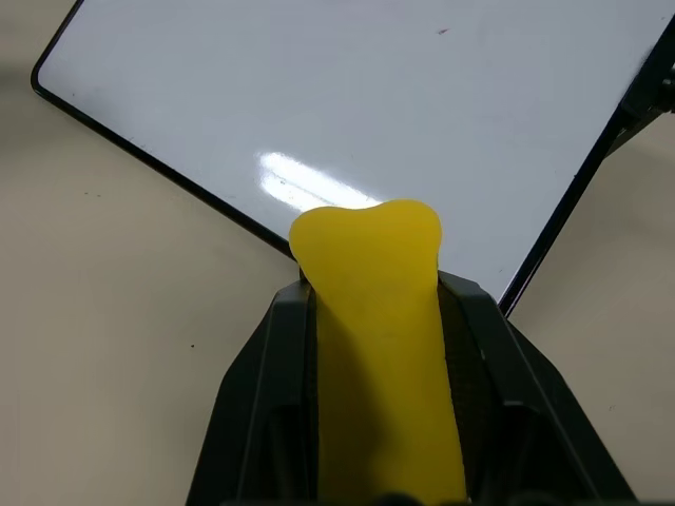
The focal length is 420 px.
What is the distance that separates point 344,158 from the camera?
0.184 metres

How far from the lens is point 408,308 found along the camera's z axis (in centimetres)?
9.0

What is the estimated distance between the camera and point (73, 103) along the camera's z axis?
0.752 ft

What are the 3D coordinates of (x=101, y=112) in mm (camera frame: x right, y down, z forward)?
(-126, -76, 222)

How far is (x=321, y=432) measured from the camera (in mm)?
81

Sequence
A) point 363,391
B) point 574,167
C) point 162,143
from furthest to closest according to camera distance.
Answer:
point 162,143 → point 574,167 → point 363,391

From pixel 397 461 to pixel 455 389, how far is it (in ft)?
0.059

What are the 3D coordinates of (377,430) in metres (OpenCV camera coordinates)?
(0.009, 0.036, 0.084)

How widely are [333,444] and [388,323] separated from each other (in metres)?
0.027

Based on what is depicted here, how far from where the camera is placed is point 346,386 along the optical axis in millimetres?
86

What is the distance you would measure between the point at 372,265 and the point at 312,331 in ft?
0.074

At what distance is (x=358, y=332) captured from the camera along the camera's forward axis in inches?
3.50

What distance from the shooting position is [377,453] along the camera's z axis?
3.26 inches

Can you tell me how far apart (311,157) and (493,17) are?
0.099 m

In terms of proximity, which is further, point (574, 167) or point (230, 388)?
point (574, 167)

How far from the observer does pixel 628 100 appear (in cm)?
15.4

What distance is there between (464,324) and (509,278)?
0.090 metres

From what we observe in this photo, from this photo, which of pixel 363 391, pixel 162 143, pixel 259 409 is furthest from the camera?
pixel 162 143

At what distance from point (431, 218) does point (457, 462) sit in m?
0.051

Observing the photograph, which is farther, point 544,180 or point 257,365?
point 544,180

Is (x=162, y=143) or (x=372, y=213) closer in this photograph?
(x=372, y=213)

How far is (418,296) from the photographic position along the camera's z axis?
9.1 centimetres

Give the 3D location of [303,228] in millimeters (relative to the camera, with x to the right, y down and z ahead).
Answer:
(-7, -6, 98)
